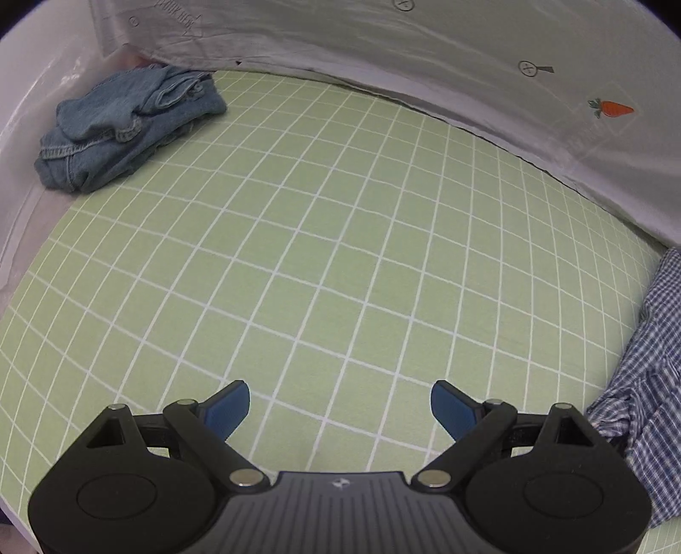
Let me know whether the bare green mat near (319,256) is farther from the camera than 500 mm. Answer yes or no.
No.
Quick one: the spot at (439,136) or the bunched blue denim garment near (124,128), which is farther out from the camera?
The spot at (439,136).
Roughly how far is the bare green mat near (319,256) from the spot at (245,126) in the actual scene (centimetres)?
About 22.2 cm.
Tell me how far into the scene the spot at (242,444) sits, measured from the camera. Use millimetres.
About 193 mm.
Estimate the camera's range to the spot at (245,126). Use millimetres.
About 335 mm.
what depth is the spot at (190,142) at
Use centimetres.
About 31.7 cm.
